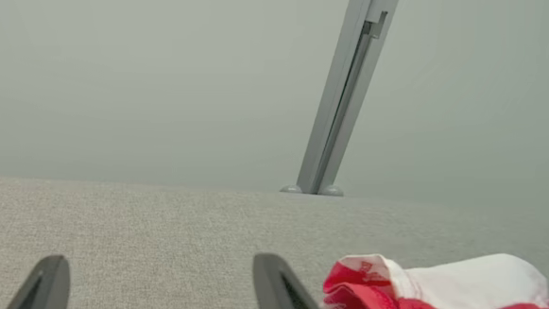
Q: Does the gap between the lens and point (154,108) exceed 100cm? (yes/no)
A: No
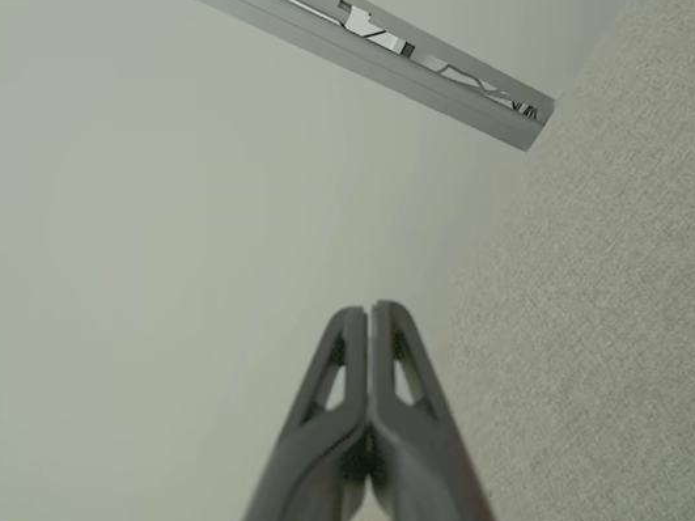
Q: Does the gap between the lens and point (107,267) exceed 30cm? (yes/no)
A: Yes
